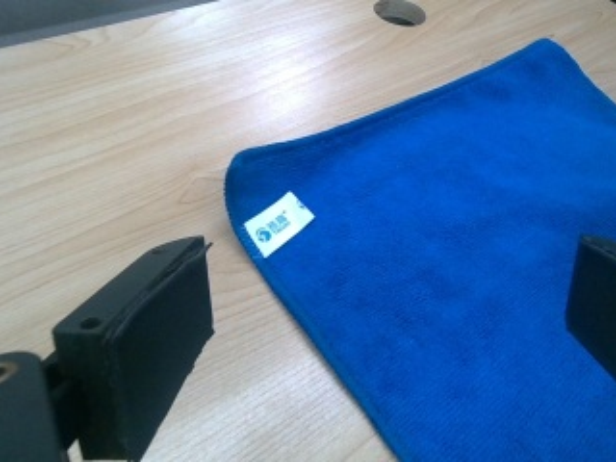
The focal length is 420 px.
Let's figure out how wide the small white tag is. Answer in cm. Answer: Around 2.0 cm
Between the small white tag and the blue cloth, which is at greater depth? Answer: The blue cloth
